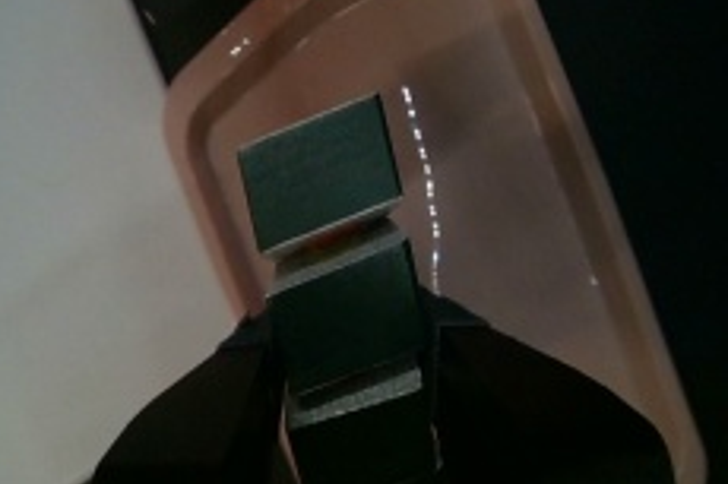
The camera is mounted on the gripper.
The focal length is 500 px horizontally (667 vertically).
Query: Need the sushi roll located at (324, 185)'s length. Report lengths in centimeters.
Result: 3.2 cm
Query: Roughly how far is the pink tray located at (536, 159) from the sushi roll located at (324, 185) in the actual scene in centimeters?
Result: 13.5 cm
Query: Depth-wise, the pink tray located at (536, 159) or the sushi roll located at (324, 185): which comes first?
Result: the sushi roll
